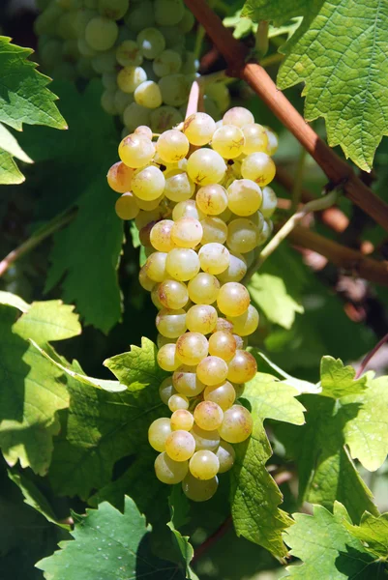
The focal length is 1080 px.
In the real world, how wide is the single grape at pixel 236,424? 17 mm
How long would the grape bunch at pixel 200,278 be if I held it up to a ruler? 175 mm
Teleop here, how wide is the green grape at pixel 244,197 so I can set the jaws? 16 mm
Distance between the grape stem at pixel 289,228 and the single grape at pixel 236,424 please 113 mm
Could you estimate how far the green grape at pixel 244,197 is from the camera? 494 mm
